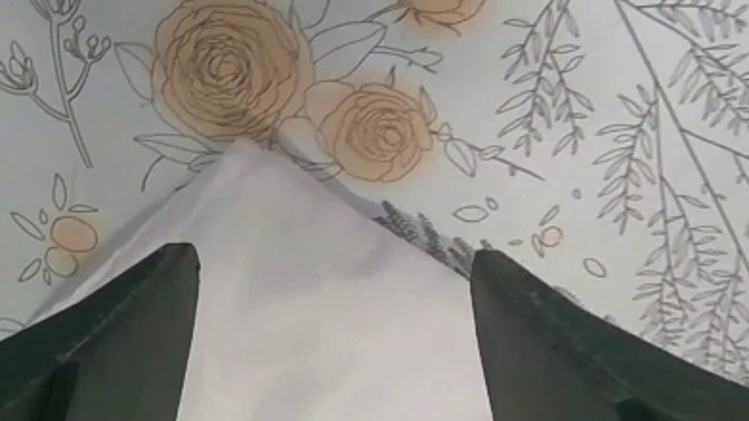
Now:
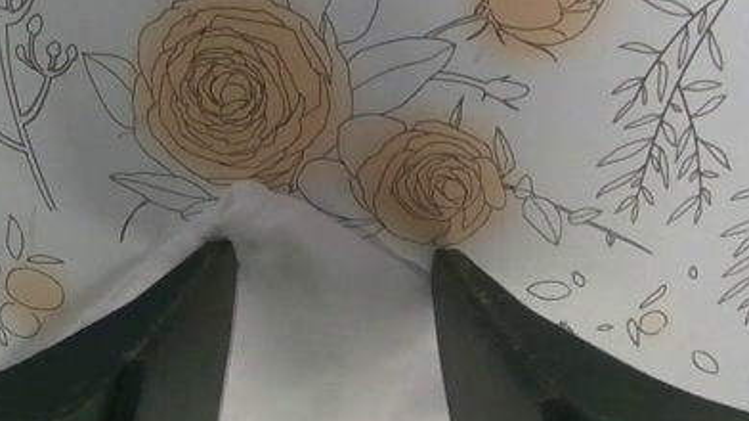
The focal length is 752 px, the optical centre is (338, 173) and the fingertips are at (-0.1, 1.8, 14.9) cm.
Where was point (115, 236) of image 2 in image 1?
[138, 187]
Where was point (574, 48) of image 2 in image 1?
[471, 25]
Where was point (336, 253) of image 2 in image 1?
[307, 194]
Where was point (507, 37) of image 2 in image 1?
[423, 19]
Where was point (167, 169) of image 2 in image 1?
[177, 130]
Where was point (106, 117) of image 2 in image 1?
[131, 92]
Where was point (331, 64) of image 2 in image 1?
[297, 44]
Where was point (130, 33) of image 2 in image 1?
[150, 27]
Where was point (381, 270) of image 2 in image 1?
[343, 205]
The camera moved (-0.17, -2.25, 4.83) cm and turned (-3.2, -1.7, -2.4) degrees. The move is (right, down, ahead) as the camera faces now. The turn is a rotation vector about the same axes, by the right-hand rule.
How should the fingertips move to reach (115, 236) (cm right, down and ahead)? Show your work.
Match in image 1: (138, 187)
Lens distortion: small
Corrected for the turn = (138, 187) rotated by (3.2, 1.7, 2.4) degrees = (162, 137)
Shift in y = 137 − 236 = -99 px
Pixels from centre = 137 − 173 = -36 px
Depth = (focal length × move down − pixels from centre × move ahead) / shift = (752 × (-2.25) − (-36) × 4.83) / (-99) = (-1692 − (-173.88)) / (-99) = -1518.12 / (-99) = 15.3 cm
Right of the camera = (x − centre x) × depth / focal length = (115 − 338) × 15.3 / 752 = -4.5 cm
Down from the camera = (y − centre y) × depth / focal length = (236 − 173) × 15.3 / 752 = 1.3 cm
Offset = (right, down, depth) − fingertips = (-4.5, 1.3, 15.3) − (-0.1, 1.8, 14.9) = (-4.4, -0.5, 0.4) cm
Would the fingertips close on that exact spot? maybe
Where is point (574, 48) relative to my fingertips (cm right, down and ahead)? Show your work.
Match in image 1: (471, 25)
Lens distortion: small
Corrected for the turn = (471, 25) rotated by (3.2, 1.7, 2.4) degrees = (503, -14)
Shift in x = 503 − 574 = -71 px
Pixels from centre = 503 − 338 = 165 px
Depth = (focal length × move right − pixels from centre × move ahead) / shift = (752 × (-0.17) − 165 × 4.83) / (-71) = (-127.84 − 796.95) / (-71) = -924.79 / (-71) = 13.0 cm
Right of the camera = (x − centre x) × depth / focal length = (574 − 338) × 13.0 / 752 = 4.1 cm
Down from the camera = (y − centre y) × depth / focal length = (48 − 173) × 13.0 / 752 = -2.2 cm
Offset = (right, down, depth) − fingertips = (4.1, -2.2, 13.0) − (-0.1, 1.8, 14.9) = (4.2, -4.0, -1.9) cm
Would the fingertips close on that exact spot? no
